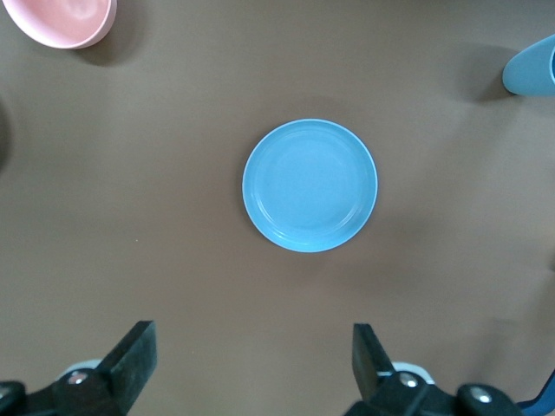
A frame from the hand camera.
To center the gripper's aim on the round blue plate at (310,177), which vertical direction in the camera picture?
up
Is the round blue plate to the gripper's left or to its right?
right
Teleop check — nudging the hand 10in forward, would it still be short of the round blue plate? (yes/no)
Yes
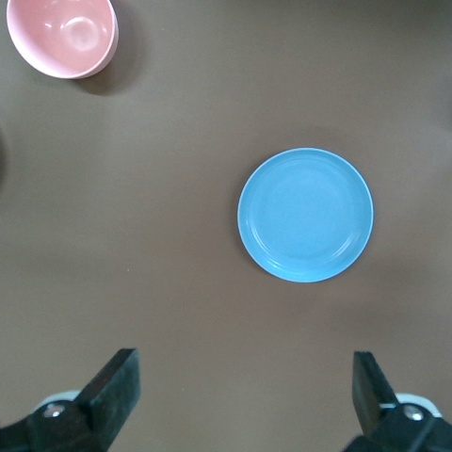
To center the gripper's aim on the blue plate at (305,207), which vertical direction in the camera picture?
up
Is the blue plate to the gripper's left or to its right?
right
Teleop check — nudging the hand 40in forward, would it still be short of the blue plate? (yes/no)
No
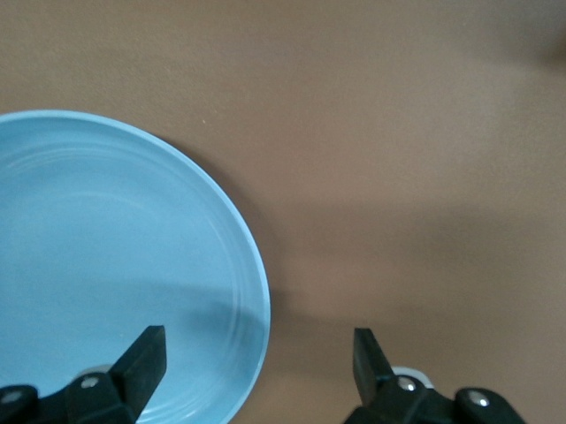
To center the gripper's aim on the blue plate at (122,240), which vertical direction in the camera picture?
up
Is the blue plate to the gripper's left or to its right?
left
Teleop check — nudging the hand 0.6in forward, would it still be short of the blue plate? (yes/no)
Yes
